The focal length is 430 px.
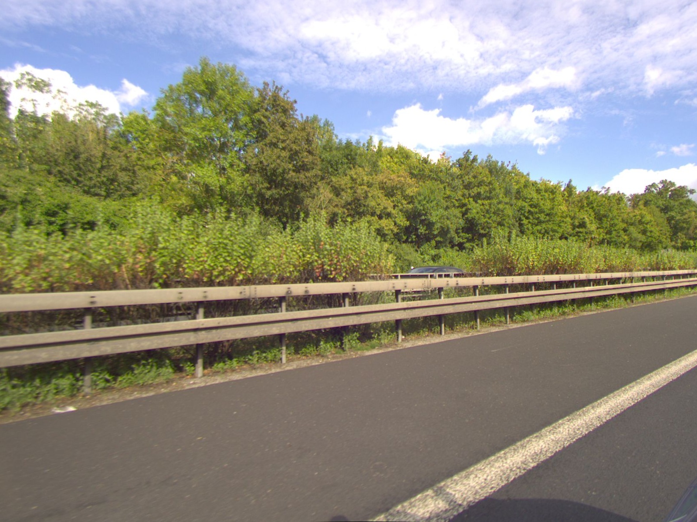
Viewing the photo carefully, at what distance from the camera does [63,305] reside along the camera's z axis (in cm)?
508

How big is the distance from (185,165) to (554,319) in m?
20.9

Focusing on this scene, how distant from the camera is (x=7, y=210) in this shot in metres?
20.3

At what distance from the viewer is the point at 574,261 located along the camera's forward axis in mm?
13189

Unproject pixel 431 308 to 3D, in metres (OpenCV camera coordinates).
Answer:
(1.67, 0.93, 8.67)

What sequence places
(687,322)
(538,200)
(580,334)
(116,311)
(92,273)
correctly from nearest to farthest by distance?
(92,273) → (116,311) → (580,334) → (687,322) → (538,200)

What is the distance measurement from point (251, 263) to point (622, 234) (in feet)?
217

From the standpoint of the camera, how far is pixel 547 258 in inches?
492

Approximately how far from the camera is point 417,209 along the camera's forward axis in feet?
114

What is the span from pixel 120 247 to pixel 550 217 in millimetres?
49792

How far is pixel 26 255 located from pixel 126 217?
19389 millimetres

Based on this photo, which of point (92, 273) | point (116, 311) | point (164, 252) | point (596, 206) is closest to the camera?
point (92, 273)

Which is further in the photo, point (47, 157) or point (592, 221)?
point (592, 221)

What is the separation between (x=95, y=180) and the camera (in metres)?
25.4

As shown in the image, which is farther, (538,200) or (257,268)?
(538,200)

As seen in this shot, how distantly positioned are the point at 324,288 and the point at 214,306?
1.97 metres

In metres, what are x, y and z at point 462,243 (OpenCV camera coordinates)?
(11.87, -1.77, 44.47)

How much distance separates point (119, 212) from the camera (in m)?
23.6

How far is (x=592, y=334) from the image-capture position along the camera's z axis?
8.42m

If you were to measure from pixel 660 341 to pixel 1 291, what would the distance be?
991cm

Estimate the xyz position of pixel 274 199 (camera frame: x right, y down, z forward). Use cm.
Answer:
(-486, -395, 2882)

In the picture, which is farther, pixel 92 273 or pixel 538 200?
pixel 538 200

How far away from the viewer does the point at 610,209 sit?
192 feet
